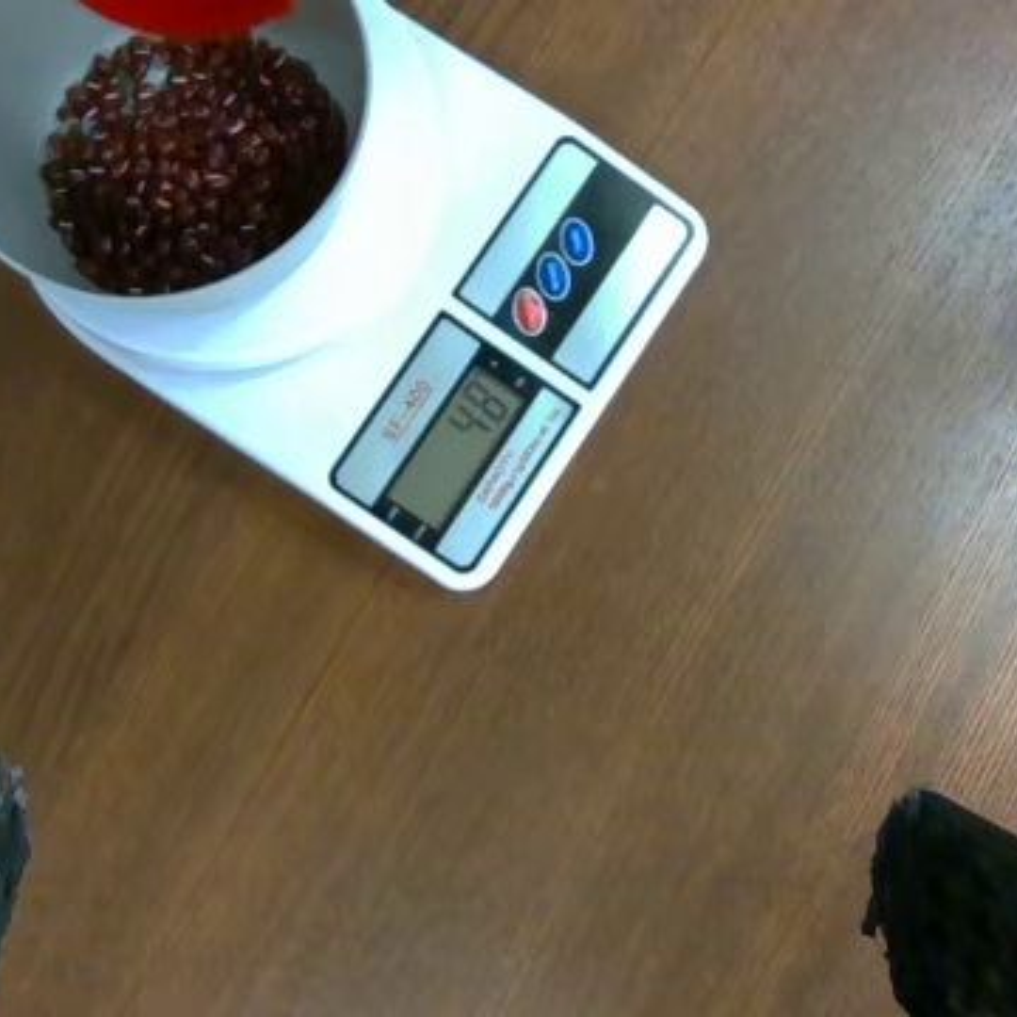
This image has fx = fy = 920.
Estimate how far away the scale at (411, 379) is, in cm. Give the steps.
Physical size ≈ 15.2 cm
Edges: (249, 454), (499, 78)
Size in pixels = √((499 - 249)² + (454 - 78)²) = 452 px
Depth = focal length · physical size / size in pixels = 920 · 15.2 / 452 = 30.9 cm
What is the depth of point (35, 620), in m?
0.312
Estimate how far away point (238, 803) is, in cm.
30.5
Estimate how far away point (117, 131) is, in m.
0.279
